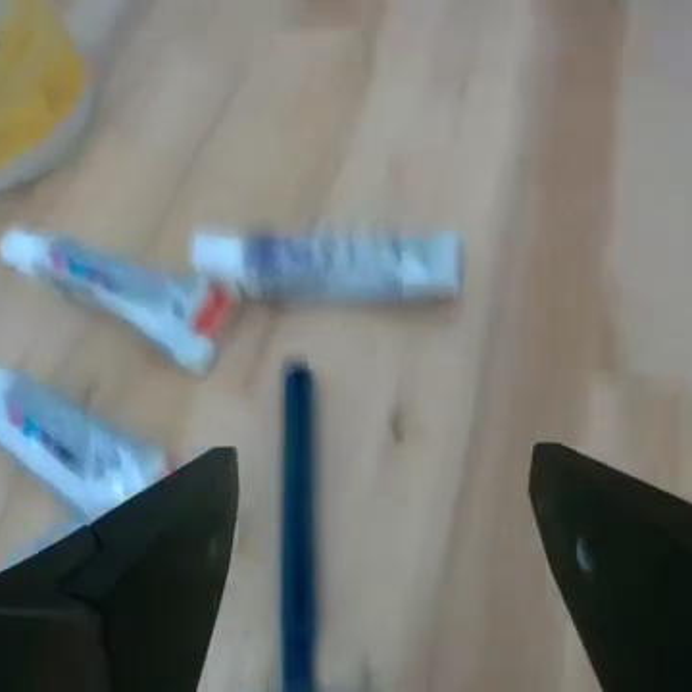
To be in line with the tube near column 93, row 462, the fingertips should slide 9.1 cm to the left.
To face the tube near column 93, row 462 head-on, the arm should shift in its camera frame down.
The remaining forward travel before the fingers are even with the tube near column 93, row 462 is 8.5 cm.
